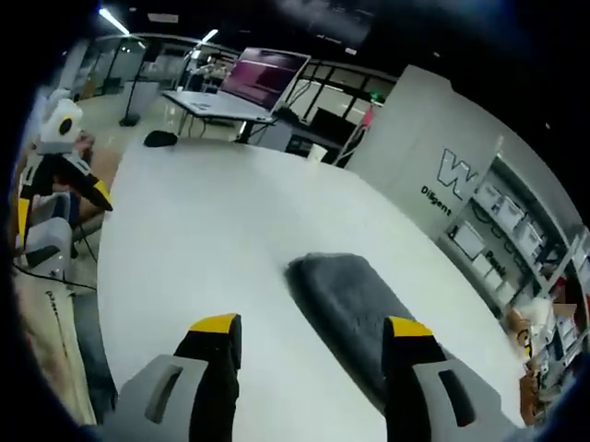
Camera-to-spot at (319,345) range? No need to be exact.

20 cm.

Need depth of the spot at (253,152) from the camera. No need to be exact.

63 cm.

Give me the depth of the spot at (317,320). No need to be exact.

23 cm.

